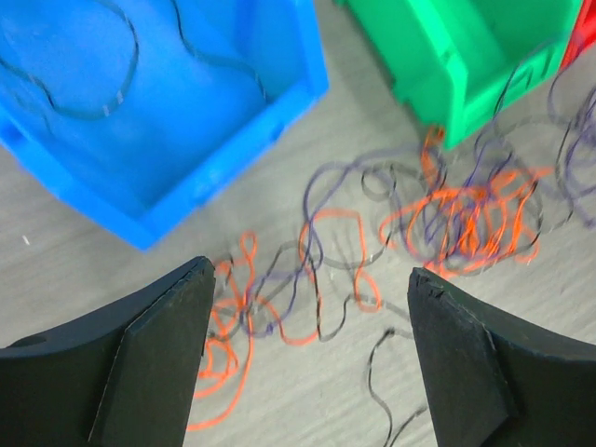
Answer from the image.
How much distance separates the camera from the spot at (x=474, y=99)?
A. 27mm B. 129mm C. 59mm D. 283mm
D.

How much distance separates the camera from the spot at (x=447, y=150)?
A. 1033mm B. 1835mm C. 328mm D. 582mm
C.

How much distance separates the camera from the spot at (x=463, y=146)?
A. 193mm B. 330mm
B.

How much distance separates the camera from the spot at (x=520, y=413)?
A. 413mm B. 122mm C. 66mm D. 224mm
C.

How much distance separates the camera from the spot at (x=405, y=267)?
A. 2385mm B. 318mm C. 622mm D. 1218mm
B.

